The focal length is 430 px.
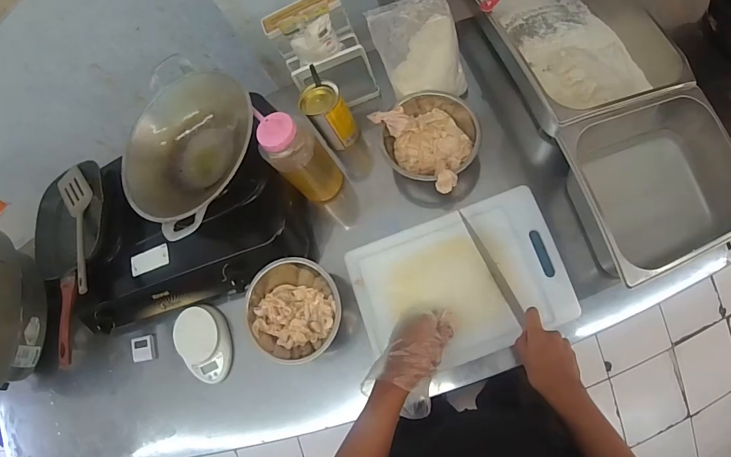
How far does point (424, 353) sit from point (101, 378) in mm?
763

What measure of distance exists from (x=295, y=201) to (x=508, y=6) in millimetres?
637

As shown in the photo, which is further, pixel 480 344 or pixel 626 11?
pixel 626 11

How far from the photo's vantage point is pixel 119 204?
79.4 centimetres

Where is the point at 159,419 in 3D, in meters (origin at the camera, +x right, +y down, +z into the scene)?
(-0.437, 0.396, 0.750)

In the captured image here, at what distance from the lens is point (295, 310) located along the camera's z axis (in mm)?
704

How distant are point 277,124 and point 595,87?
1.920ft

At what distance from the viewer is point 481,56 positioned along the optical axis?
90.8 cm

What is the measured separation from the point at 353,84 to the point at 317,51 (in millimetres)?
339

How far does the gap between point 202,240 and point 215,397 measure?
11.95 inches

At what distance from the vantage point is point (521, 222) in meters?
0.685

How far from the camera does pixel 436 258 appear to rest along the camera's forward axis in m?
0.691

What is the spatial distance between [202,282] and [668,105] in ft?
3.012

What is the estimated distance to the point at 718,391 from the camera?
1100mm

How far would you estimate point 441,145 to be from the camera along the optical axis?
73.0cm

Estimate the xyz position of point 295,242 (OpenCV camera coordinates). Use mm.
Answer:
(-124, 24, 739)

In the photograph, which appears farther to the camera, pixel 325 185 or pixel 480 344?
pixel 325 185

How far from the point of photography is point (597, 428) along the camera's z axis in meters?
0.410

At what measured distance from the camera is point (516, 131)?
865 mm

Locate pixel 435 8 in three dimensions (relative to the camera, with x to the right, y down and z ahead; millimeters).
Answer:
(114, -369, 631)
